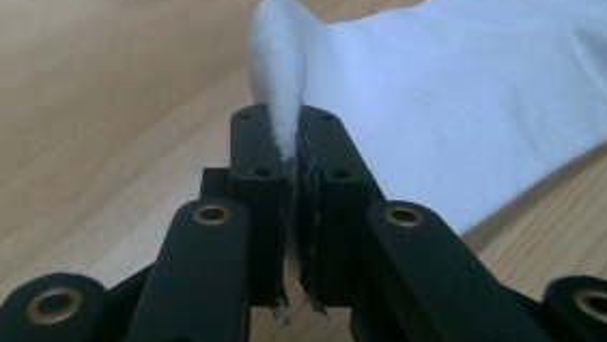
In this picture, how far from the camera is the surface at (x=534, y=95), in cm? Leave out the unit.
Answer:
16.5
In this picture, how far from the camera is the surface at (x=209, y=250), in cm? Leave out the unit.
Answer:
6.7
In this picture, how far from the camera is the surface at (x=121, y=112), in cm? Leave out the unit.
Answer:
14.3
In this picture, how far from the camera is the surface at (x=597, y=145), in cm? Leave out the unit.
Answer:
16.8
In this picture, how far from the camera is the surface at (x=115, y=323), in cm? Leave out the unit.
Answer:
6.3
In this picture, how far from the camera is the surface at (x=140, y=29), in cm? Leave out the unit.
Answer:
15.9
